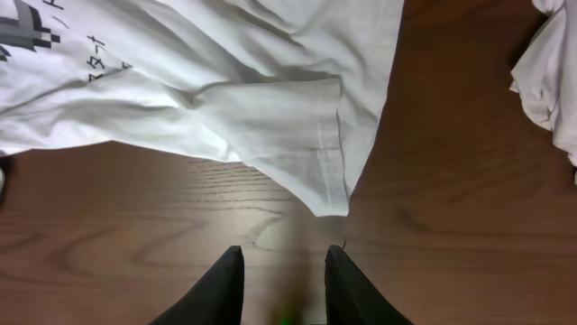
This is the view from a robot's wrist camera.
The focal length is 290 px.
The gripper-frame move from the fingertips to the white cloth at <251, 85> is 0.03 meters left, 0.02 meters up and 0.19 meters forward.
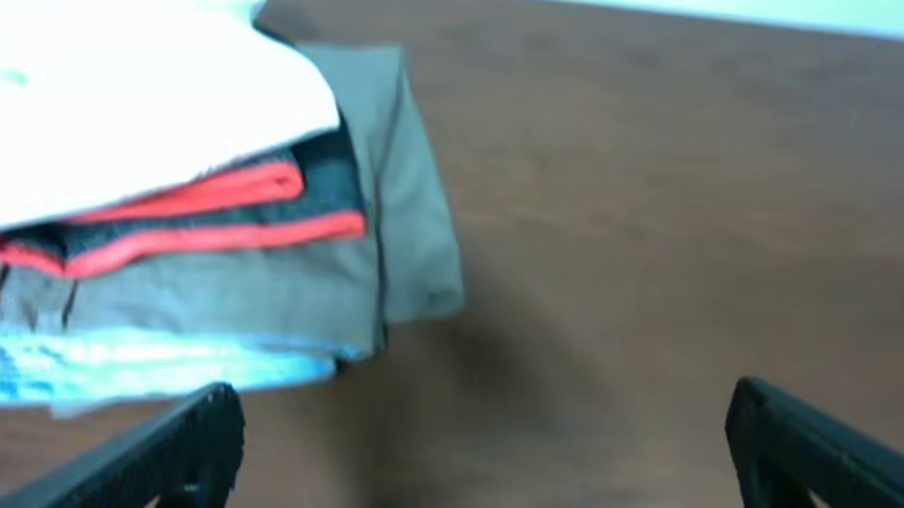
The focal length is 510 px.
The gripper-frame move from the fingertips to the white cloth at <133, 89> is 0.18 meters left, 0.02 meters up and 0.20 meters forward.
